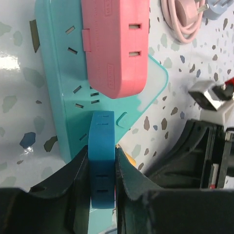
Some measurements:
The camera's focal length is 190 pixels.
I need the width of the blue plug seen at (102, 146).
16 millimeters.
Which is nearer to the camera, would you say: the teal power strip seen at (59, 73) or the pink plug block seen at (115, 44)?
The pink plug block.
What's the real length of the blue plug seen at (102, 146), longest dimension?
69 millimeters.
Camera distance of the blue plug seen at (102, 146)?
116 millimeters.
